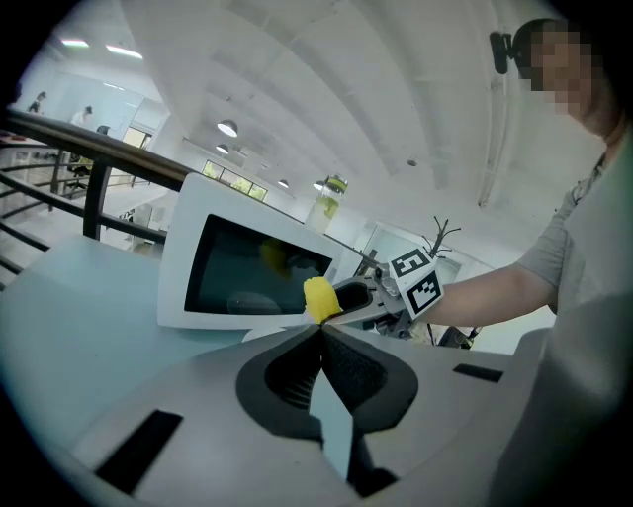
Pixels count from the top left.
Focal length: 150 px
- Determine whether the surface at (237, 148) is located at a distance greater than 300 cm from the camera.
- Yep.
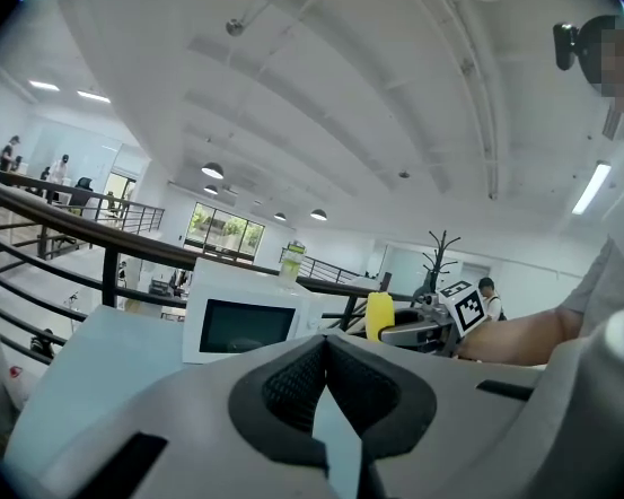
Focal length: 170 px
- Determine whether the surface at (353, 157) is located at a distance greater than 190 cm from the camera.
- Yep.
